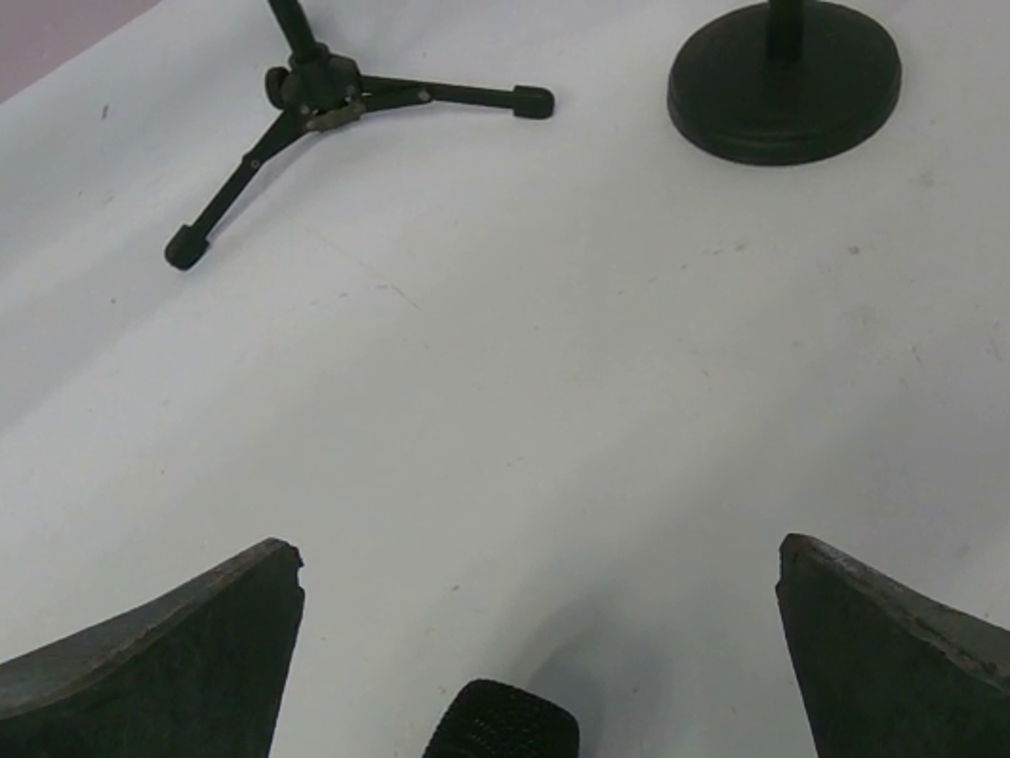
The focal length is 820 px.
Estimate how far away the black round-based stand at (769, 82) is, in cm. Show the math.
Real size ≈ 10.8 cm
Endpoints: (669, 82), (900, 82)
Size in the image = 900 - 669 = 231 px
Depth = focal length · real size / size in the image = 820 · 10.8 / 231 = 38.3 cm
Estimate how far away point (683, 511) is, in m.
0.302
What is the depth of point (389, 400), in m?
0.357
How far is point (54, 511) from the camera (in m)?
0.363
